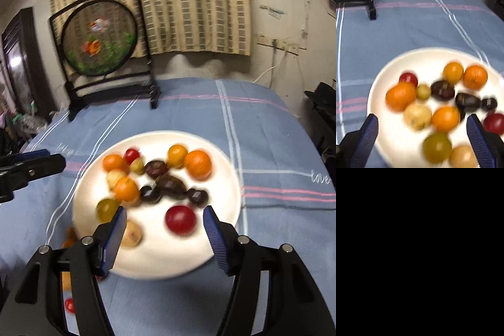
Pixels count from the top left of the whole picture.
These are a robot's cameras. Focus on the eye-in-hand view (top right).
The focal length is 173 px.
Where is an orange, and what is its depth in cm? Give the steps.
Location: (446, 118)
Opposite edges: (433, 127), (458, 110)
Size in pixels = sqrt((458 - 433)**2 + (127 - 110)**2) = 30 px
Physical size ~ 3.8 cm
Depth = focal length * physical size / size in pixels = 173 * 3.8 / 30 = 21.9 cm
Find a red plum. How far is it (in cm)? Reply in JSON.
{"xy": [495, 123], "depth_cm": 22.5}
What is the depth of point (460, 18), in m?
0.477
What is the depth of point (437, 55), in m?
0.321
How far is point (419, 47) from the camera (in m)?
0.365
